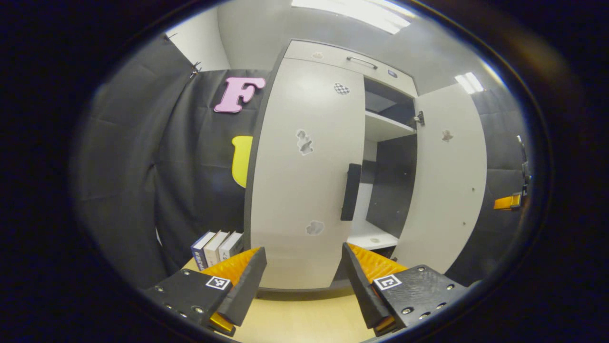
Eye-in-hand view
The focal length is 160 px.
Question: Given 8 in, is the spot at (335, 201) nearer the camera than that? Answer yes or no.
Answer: No

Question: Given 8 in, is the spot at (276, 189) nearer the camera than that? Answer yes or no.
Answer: No

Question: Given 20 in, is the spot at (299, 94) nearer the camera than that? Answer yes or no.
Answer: Yes

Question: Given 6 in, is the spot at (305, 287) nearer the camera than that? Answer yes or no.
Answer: No

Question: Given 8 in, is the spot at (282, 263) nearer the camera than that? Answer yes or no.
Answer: No

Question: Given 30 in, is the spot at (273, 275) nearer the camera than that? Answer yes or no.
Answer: Yes

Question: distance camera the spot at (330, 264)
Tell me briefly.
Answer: It's about 14.7 in away.

